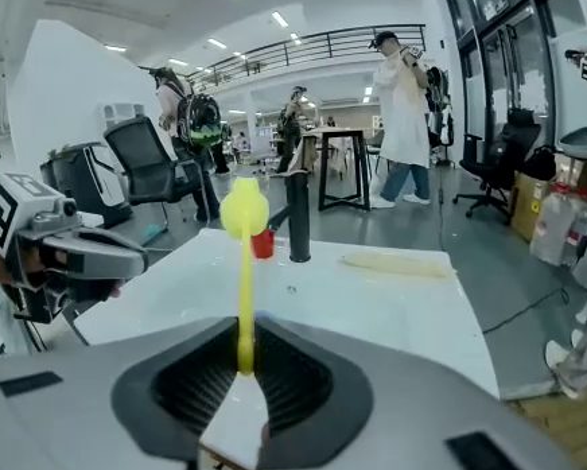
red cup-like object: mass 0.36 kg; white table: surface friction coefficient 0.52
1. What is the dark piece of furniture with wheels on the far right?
It is a black office chair.
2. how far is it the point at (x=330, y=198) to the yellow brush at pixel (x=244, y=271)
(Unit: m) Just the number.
2.06
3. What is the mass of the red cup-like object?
0.36 kg
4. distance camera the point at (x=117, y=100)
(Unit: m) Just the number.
2.26
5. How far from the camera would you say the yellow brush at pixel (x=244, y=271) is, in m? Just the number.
0.13
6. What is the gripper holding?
A yellow tool with a rounded head
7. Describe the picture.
A gripper camera looks over a white table in a bright, open workspace with office chairs, a railed upper level and several people standing in the background.
